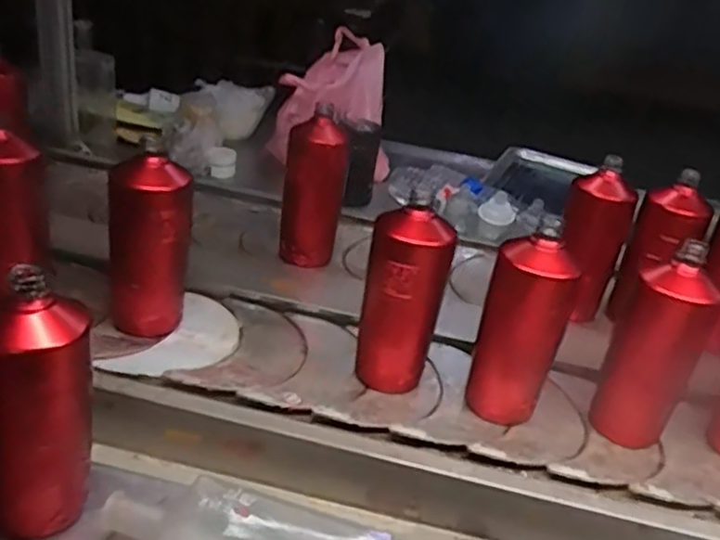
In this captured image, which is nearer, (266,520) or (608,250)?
(266,520)

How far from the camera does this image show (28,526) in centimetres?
51.6

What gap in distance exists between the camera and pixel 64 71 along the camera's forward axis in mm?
1316

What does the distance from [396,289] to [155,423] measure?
0.25 meters

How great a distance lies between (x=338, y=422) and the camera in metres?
0.66

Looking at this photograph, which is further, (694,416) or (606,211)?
(606,211)

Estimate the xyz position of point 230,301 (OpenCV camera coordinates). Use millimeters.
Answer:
(-151, 36, 816)

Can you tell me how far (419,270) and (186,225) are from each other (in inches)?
9.74

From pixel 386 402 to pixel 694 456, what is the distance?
31.5 cm

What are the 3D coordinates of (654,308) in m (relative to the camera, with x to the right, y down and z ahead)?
(0.280, 0.037, 0.663)

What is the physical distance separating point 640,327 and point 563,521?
7.85 inches

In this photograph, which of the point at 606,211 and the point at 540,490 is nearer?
the point at 540,490

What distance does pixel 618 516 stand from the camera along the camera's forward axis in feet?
2.02

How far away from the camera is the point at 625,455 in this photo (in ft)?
2.28

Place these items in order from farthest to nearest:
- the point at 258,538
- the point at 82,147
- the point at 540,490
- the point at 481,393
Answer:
the point at 82,147, the point at 481,393, the point at 540,490, the point at 258,538

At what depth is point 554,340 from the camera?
0.68 m

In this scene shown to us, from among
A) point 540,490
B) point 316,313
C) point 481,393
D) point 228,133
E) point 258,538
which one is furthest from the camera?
point 228,133

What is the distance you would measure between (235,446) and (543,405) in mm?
327

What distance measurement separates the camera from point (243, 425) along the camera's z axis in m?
0.61

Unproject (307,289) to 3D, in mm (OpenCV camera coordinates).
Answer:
(-73, 26, 972)

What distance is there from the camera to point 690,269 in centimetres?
63.9

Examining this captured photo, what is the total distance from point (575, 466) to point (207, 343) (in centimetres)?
38.7

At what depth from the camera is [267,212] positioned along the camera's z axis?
104.7cm
